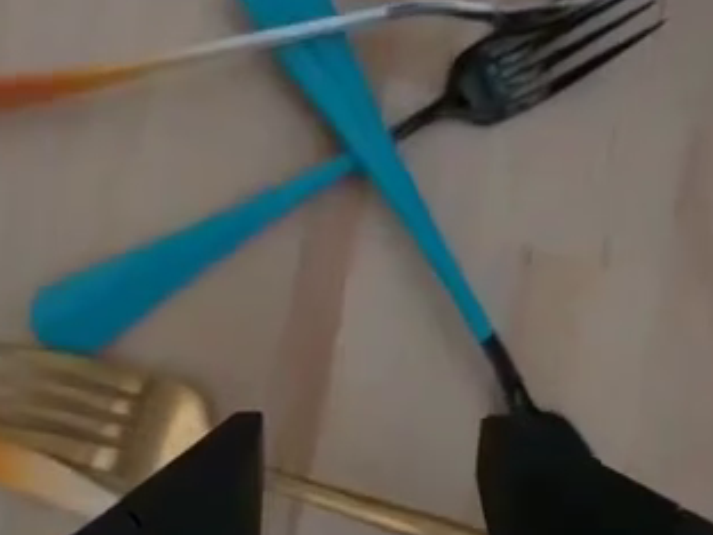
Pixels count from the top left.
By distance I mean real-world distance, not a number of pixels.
Prompt: How far are point x=661, y=250 and point x=115, y=145 from each other?
Response: 156 mm.

Prompt: Between point x=661, y=250 and point x=234, y=302, which is at greater depth?
Response: Point x=661, y=250.

Prompt: Measure point x=234, y=302 to point x=348, y=1, straight line.
Response: 83 mm.

Prompt: Is point x=348, y=1 less than 400 mm from the camera? Yes or no?
Response: Yes.

Prompt: Find the depth of point x=115, y=145.
Response: 177 mm.

